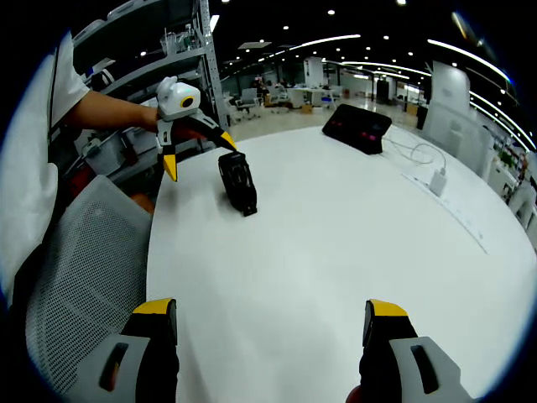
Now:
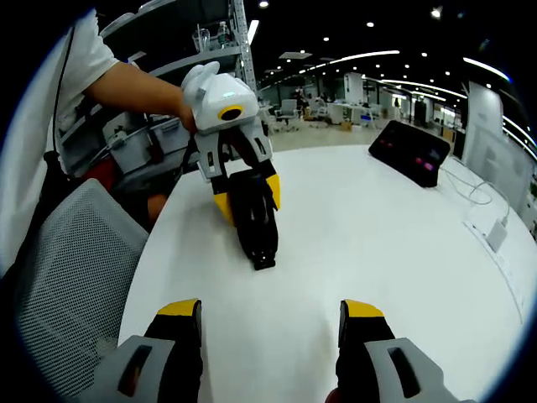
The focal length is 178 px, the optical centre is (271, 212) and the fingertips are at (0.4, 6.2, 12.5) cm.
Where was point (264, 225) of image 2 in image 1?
[248, 188]
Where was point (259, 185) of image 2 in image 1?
[240, 161]
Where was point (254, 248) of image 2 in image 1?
[243, 205]
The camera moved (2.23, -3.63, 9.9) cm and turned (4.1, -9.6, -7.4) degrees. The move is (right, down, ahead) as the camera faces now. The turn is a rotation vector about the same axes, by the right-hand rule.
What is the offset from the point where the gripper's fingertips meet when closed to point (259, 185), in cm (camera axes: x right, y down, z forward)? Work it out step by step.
Same point in image 1: (240, 161)
Lens distortion: small
With the camera's turn undone = (240, 161) rotated by (-4.1, 9.6, 7.4) degrees = (276, 173)
Disparity in x = 276 - 259 = 17 px
Pixels from centre = 276 - 271 = 5 px
Depth = (focal length · move right - pixels from centre · move ahead) / disparity = (178 · 2.23 - 5 · 9.9) / 17 = (396.94 - 49.5) / 17 = 347.44 / 17 = 20.4 cm
Right of the camera = (x - centre x) · depth / focal length = (259 - 271) · 20.4 / 178 = -1.4 cm
Down from the camera = (y - centre y) · depth / focal length = (185 - 212) · 20.4 / 178 = -3.1 cm
Offset = (right, down, depth) - fingertips = (-1.4, -3.1, 20.4) - (0.4, 6.2, 12.5) = (-1.8, -9.3, 7.9) cm
Between the fingers? no
